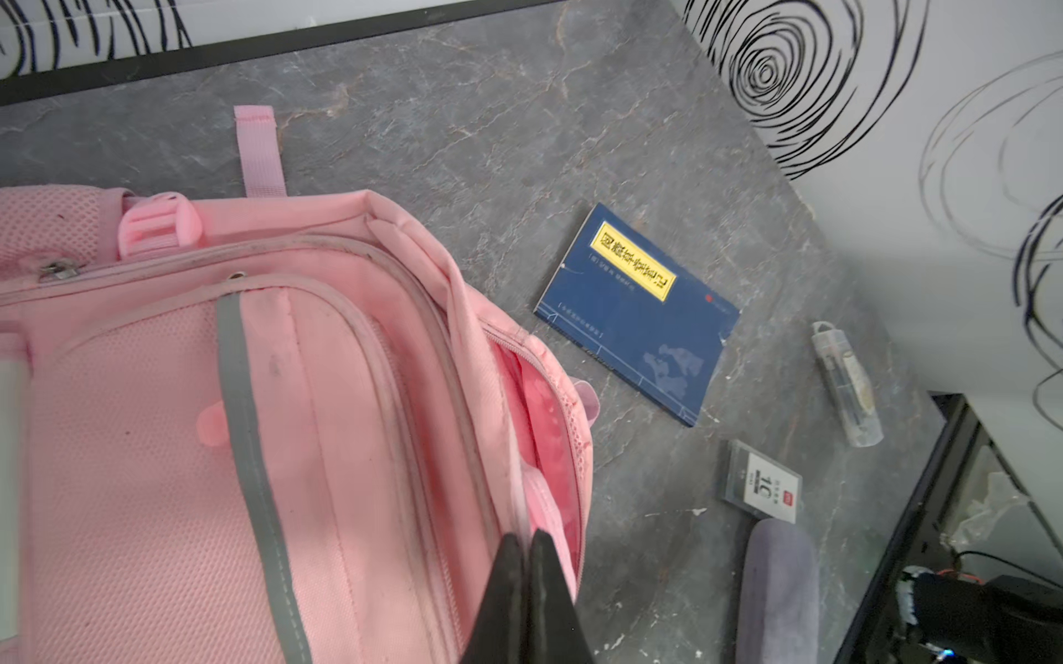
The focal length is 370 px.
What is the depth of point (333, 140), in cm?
31.1
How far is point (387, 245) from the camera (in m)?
0.209
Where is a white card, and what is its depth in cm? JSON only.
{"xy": [773, 496], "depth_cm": 36.1}
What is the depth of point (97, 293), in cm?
18.3
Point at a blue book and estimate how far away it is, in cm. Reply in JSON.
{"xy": [622, 300], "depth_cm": 35.8}
